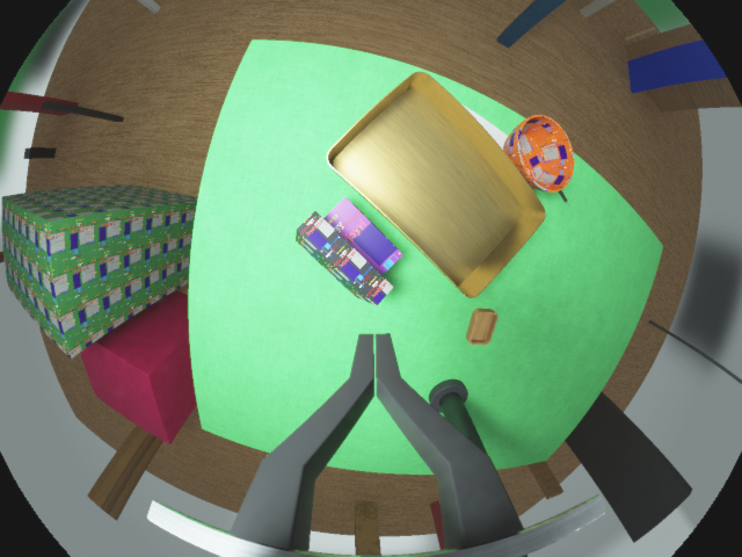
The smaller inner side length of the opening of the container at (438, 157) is 20.3 centimetres.
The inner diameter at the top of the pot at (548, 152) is 12.8 centimetres.
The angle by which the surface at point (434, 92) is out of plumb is 0°.
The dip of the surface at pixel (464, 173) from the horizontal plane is 0°.
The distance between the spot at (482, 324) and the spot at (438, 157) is 32.9 centimetres.
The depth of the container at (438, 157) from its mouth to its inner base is 6.6 centimetres.
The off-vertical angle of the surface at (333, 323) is 90°.
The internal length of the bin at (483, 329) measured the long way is 6.4 centimetres.
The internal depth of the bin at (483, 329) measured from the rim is 1.4 centimetres.
